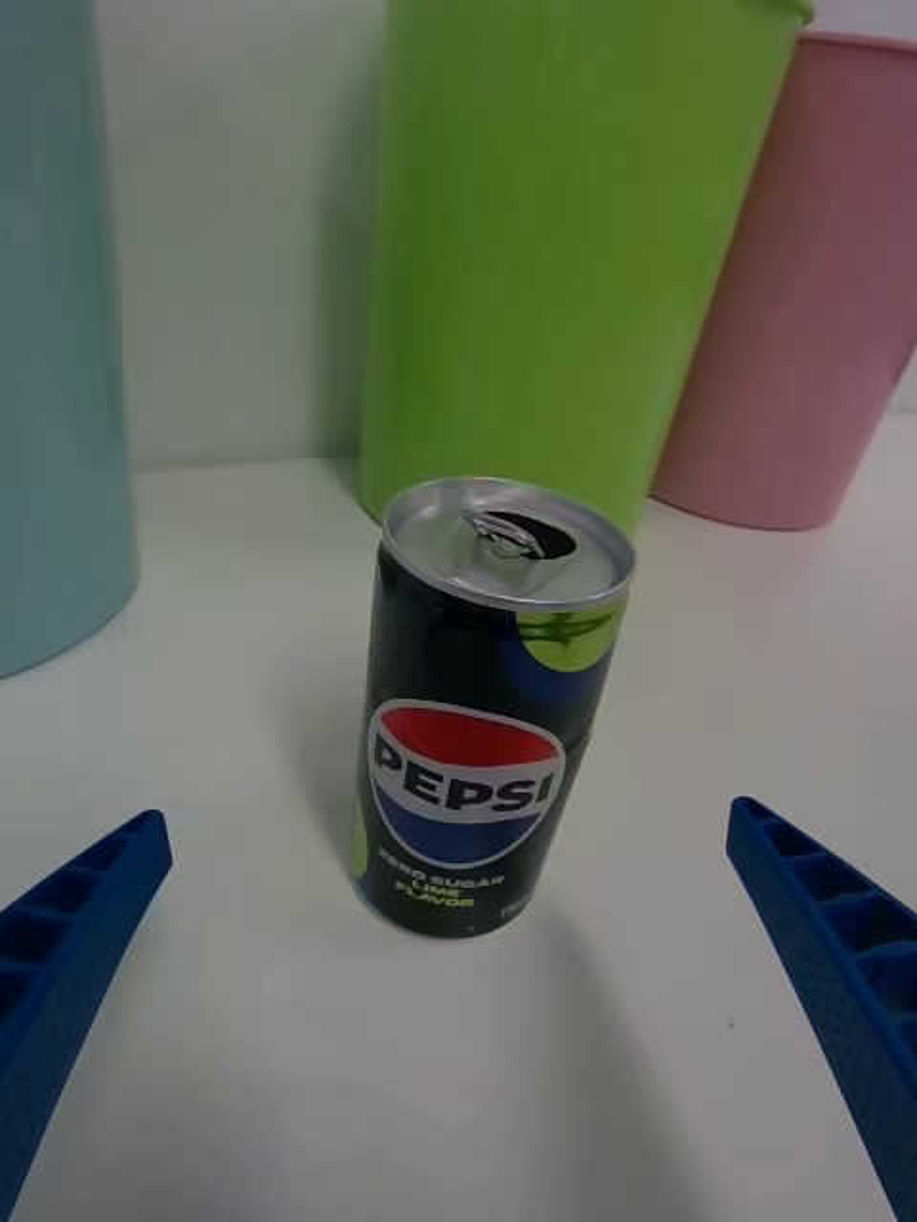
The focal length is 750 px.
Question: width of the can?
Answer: Maybe 1.9 inches.

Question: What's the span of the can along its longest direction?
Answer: My estimate is 4.4 inches.

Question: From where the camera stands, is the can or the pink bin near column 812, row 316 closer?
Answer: The can is closest.

